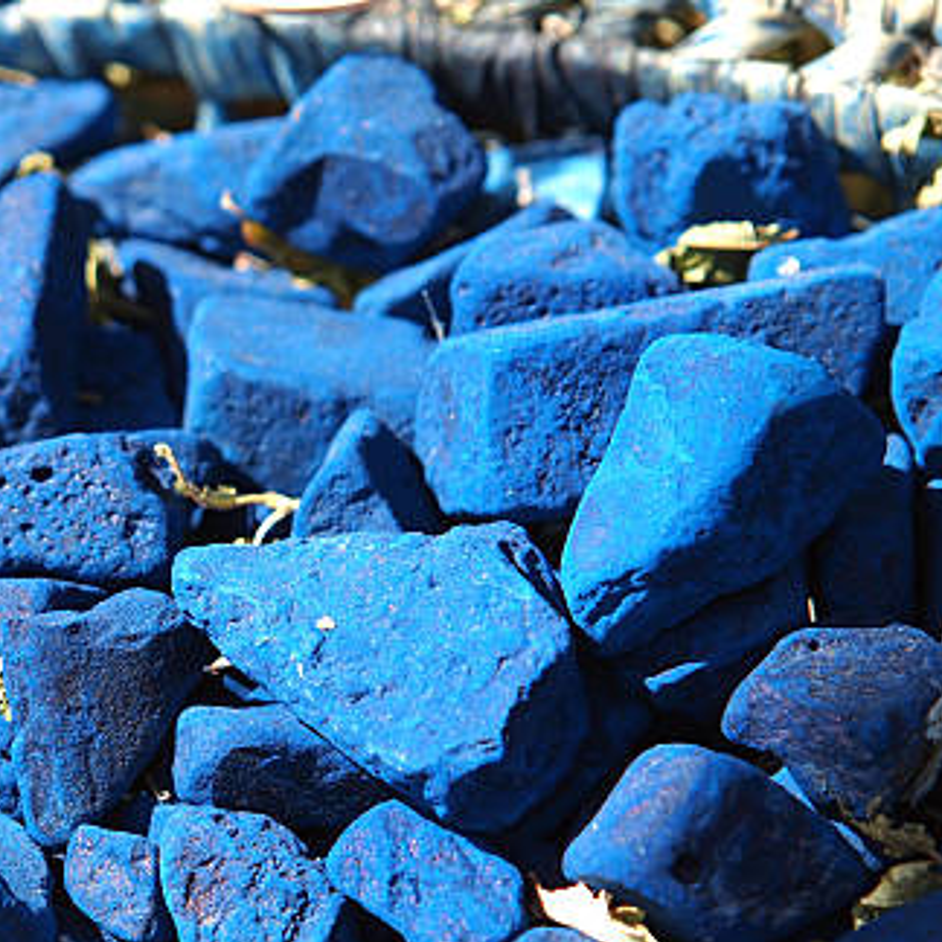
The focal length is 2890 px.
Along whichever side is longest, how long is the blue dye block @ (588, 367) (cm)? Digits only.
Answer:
6.5
